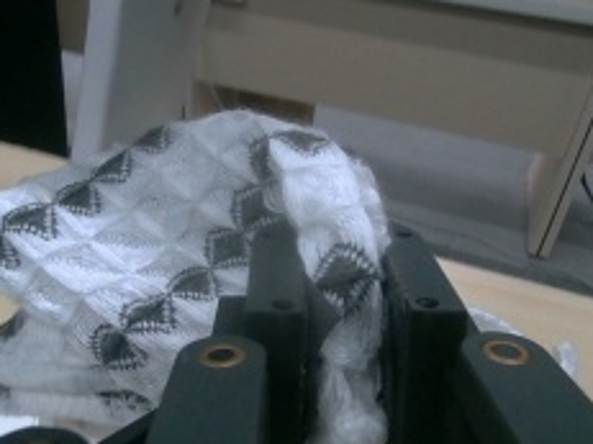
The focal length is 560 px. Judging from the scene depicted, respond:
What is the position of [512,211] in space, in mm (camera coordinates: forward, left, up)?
(1917, -733, 34)

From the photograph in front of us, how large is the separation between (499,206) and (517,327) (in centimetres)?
158.8

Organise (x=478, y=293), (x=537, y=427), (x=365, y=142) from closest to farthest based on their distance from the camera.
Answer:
(x=537, y=427), (x=478, y=293), (x=365, y=142)

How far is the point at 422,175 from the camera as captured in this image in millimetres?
2097

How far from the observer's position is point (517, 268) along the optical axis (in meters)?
1.632

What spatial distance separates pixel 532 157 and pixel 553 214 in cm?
75.0

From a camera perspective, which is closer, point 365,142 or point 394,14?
point 394,14

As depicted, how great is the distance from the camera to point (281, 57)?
1.644 m

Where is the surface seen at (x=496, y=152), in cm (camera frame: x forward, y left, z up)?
(233.4, -82.8, 28.6)

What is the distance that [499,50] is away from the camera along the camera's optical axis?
1438mm

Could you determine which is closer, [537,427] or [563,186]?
[537,427]

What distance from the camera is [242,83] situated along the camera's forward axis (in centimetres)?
173.1

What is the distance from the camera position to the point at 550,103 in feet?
4.810

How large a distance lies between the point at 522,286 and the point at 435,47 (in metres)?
1.125

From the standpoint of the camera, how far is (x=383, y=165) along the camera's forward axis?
2137 mm

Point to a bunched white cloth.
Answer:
(163,268)

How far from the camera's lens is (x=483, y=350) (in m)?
0.072
